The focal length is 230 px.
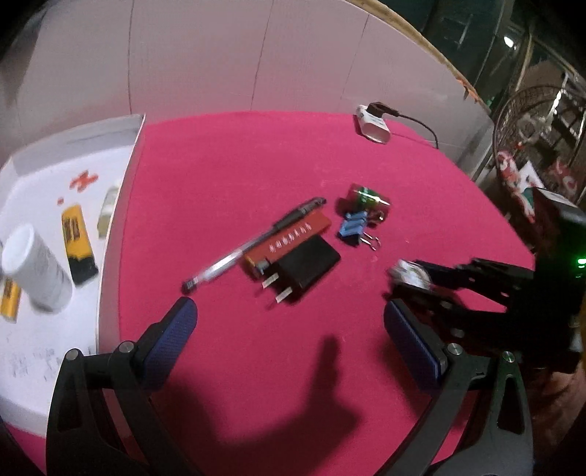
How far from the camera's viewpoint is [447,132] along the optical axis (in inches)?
28.56

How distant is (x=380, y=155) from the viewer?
0.324 m

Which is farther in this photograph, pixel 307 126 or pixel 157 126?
pixel 307 126

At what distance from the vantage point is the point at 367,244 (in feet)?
0.634

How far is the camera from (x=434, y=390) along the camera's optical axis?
0.054 m

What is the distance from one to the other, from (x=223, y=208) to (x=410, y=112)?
635 mm

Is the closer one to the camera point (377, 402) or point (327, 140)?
point (377, 402)

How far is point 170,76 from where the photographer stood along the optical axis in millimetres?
214

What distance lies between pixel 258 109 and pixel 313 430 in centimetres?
40.9

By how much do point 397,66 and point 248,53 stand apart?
35.9 cm

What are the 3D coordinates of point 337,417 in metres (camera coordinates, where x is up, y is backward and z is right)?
(-0.107, -0.102, 0.029)

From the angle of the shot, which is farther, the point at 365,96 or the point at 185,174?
the point at 365,96

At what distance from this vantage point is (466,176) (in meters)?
0.414

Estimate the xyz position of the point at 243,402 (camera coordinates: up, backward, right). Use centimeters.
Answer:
(-9.1, -10.0, -2.6)

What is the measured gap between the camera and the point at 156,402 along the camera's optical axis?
85mm

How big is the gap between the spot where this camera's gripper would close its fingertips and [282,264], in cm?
2.1

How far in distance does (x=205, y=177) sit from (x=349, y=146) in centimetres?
22.0

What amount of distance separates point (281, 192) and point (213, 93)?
211 mm

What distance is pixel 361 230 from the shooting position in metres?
0.183

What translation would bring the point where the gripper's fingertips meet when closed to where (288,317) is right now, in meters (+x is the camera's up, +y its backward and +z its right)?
(-0.015, -0.008, -0.001)

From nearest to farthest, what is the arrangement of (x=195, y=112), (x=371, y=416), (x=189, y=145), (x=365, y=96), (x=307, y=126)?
(x=371, y=416), (x=189, y=145), (x=195, y=112), (x=307, y=126), (x=365, y=96)

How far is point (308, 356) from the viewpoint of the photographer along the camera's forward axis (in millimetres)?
125

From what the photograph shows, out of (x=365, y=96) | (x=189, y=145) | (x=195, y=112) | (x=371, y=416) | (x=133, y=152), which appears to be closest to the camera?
(x=371, y=416)

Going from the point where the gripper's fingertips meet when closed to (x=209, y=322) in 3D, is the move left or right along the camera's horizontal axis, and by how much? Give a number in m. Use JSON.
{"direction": "left", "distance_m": 0.049}

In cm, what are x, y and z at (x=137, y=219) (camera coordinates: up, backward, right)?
(1.6, -15.5, -12.6)

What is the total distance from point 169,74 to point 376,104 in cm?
37.1

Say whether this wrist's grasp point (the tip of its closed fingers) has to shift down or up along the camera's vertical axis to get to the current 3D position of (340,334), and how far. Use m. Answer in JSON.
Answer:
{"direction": "down", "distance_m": 0.029}
